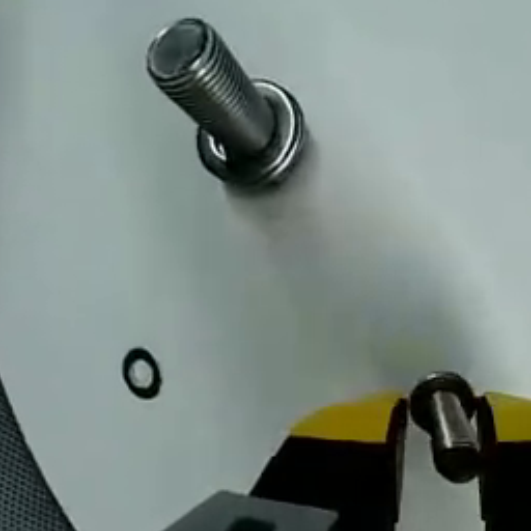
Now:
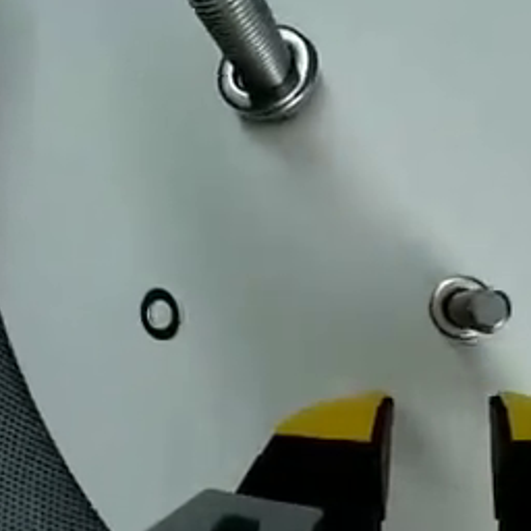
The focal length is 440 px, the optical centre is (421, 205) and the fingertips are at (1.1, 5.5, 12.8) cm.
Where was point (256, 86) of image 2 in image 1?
[237, 151]
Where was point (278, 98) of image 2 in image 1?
[263, 164]
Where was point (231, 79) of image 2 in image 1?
[210, 145]
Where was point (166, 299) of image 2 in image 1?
[148, 360]
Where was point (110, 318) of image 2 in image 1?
[94, 368]
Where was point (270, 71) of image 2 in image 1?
[251, 137]
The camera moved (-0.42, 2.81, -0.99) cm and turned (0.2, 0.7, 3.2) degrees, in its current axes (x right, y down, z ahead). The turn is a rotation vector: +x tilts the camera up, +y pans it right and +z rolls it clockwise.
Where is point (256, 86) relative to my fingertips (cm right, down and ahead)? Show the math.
Same point in image 1: (237, 151)
Lens distortion: too large to triangulate
Estimated depth ≈ 14.2 cm
Right of the camera ≈ -5.8 cm
Down from the camera ≈ -4.2 cm
Offset = (right, down, depth) - fingertips = (-5.8, -4.2, 14.2) - (1.1, 5.5, 12.8) = (-6.9, -9.7, 1.4) cm
Between the fingers? no
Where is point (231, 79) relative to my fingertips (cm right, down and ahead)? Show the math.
Same point in image 1: (210, 145)
Lens distortion: too large to triangulate
Estimated depth ≈ 14.5 cm
Right of the camera ≈ -7.0 cm
Down from the camera ≈ -4.6 cm
Offset = (right, down, depth) - fingertips = (-7.0, -4.6, 14.5) - (1.1, 5.5, 12.8) = (-8.1, -10.1, 1.7) cm
Between the fingers? no
